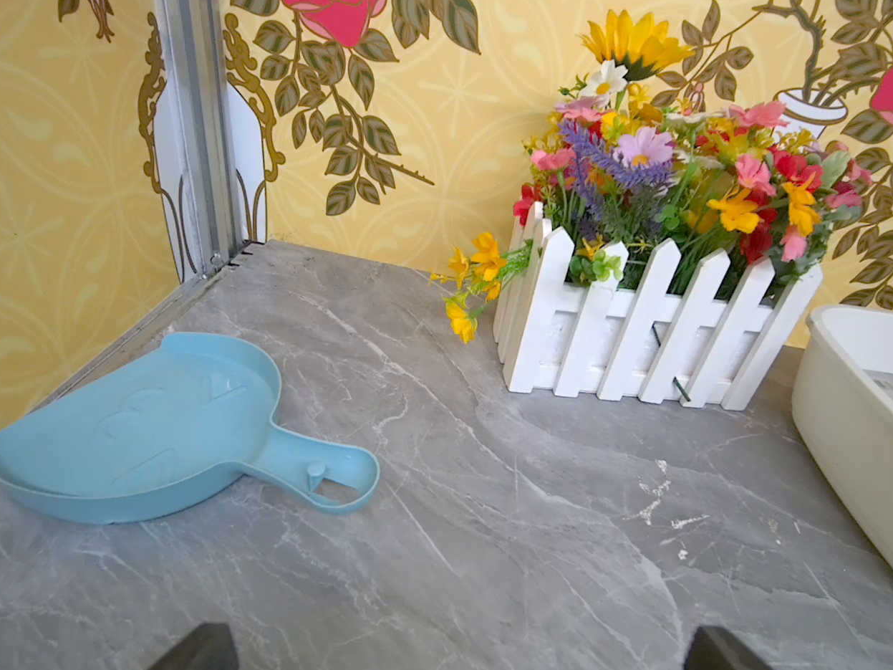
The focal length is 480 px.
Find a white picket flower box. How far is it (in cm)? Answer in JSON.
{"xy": [603, 341], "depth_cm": 34.9}
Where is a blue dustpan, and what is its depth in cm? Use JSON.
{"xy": [121, 454], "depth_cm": 26.1}
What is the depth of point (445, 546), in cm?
25.2
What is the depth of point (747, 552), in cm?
27.9
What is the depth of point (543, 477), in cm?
30.1
